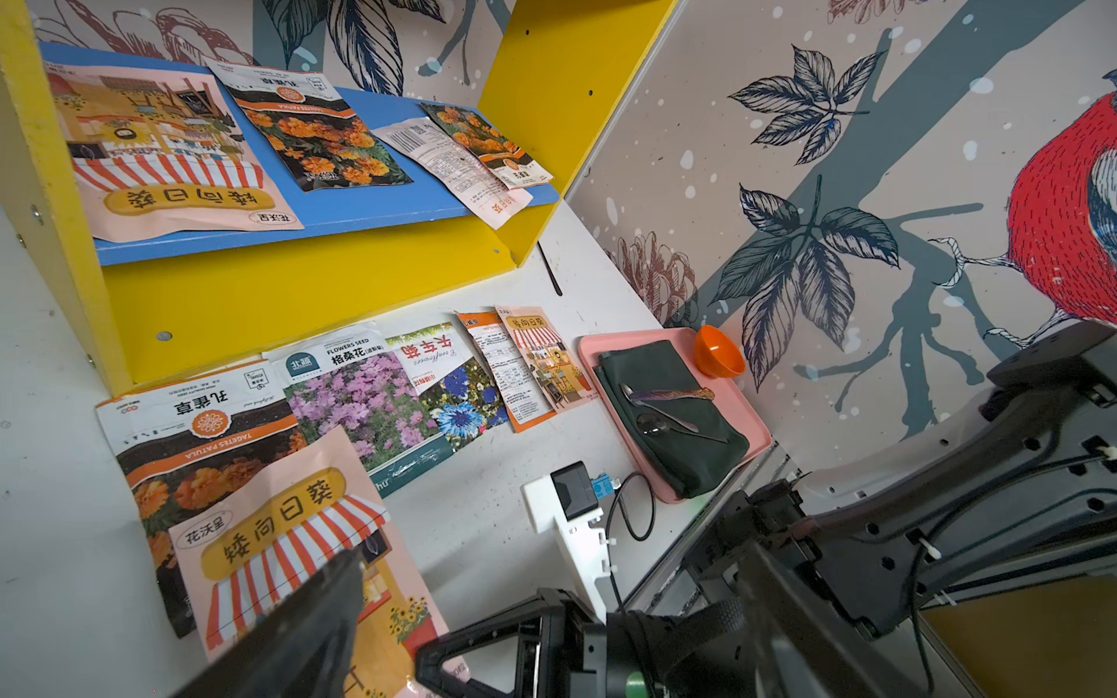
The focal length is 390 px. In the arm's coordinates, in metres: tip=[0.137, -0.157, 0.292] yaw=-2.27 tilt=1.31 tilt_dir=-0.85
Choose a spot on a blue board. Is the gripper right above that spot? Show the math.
Blue board: pixel (331, 212)
Going straight down, the gripper lands at: (368, 683)
Error right in the picture ~ -0.132 m
Error up in the picture ~ 0.273 m
Picture right, in the arm's axes = (cos(yaw), sin(yaw)) = (cos(-2.27), sin(-2.27)) = (-0.644, -0.765)
Picture up, in the arm's axes = (-sin(yaw), cos(yaw)) = (0.765, -0.644)
Move = error right * picture right + error up * picture up = -0.132 * (-0.644, -0.765) + 0.273 * (0.765, -0.644) = (0.294, -0.075) m
New position = tip + move = (0.137, -0.157) + (0.294, -0.075) = (0.431, -0.232) m
Length of the move = sqrt(0.294**2 + (-0.075)**2) = 0.303 m
Lined up (within 0.02 m)? 0.303 >= 0.02, so no
